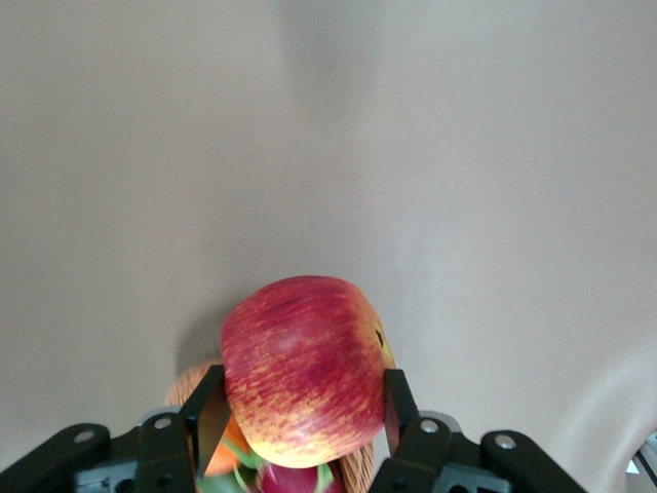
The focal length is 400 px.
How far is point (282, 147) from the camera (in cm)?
37.1
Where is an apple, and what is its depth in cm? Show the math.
Pixel: (306, 353)
Opposite edges: (276, 282), (338, 458)
Span in pixels = sqrt((338 - 276)^2 + (458 - 282)^2) = 187 px
True span: about 6.7 cm
Distance = focal length * true span / span in pixels = 400 * 6.7 / 187 = 14.3 cm
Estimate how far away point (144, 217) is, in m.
0.42
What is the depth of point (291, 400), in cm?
13.1
